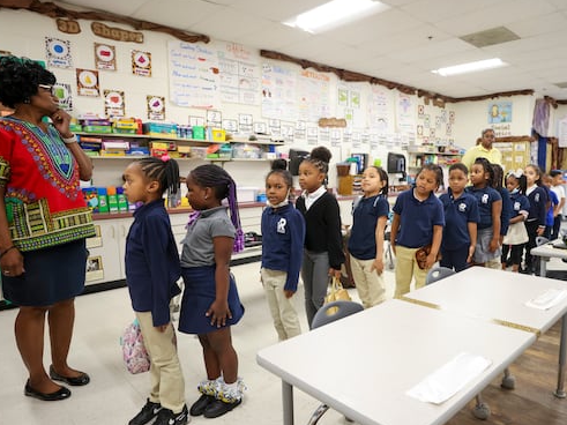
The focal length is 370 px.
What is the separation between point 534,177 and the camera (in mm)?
4560

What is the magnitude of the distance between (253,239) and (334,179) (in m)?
3.19

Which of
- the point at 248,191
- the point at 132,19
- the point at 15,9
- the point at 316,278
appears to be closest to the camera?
the point at 316,278

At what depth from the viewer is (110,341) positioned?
275 cm

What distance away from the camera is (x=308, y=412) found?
189cm

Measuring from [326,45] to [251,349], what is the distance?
4189 mm

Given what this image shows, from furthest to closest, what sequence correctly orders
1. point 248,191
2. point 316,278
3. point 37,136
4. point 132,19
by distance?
1. point 248,191
2. point 132,19
3. point 316,278
4. point 37,136

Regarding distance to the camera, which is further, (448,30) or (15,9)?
(448,30)

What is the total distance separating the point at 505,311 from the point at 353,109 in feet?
18.5

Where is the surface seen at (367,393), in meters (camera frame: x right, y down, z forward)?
(0.22, 0.46, 0.95)

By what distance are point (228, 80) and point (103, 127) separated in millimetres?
1840

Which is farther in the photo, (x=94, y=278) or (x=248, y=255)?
(x=248, y=255)

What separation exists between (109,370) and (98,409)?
43 centimetres

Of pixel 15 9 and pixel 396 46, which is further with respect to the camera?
pixel 396 46

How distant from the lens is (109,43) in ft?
13.1

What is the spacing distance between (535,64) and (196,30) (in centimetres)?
545

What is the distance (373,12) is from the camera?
4081 millimetres

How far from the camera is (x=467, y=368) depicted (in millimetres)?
1057

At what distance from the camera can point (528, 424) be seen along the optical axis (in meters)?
1.84

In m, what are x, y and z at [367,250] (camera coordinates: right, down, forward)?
(0.58, 0.26, 2.56)

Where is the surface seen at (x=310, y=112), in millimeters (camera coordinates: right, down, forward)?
(421, -1595, 5971)

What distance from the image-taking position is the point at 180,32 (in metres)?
4.45

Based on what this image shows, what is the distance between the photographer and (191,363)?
2406mm
